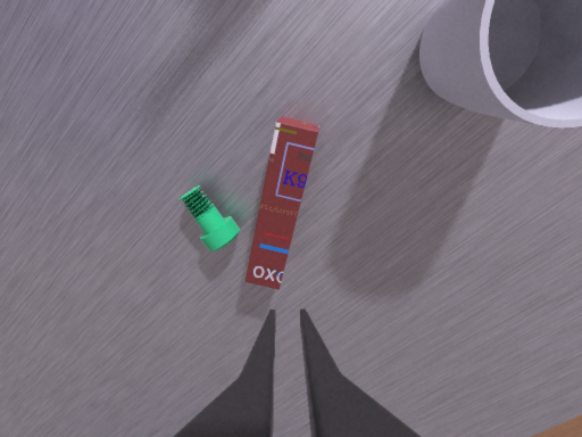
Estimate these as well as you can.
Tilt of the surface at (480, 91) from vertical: 0°
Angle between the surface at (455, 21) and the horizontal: 89°
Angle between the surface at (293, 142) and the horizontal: 0°
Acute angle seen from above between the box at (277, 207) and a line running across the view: 77°
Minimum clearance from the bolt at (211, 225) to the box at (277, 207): 1.5cm
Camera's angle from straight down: 23°
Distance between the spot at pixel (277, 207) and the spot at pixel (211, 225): 6.0cm
